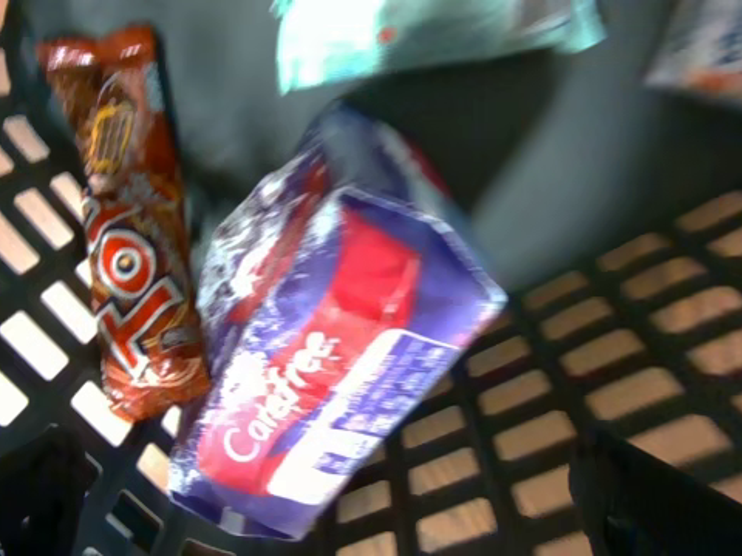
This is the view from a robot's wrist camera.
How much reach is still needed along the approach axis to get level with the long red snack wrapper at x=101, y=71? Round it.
16 centimeters
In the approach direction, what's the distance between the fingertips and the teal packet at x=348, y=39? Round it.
14 centimeters
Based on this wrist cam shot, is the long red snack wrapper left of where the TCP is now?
yes
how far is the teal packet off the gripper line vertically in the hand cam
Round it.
7 centimeters up
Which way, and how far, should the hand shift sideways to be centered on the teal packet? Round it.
1 centimeter right
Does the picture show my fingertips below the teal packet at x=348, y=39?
yes
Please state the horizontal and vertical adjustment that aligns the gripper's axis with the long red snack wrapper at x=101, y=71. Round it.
10 centimeters left, then 6 centimeters up
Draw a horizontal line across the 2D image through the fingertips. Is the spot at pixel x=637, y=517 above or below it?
below
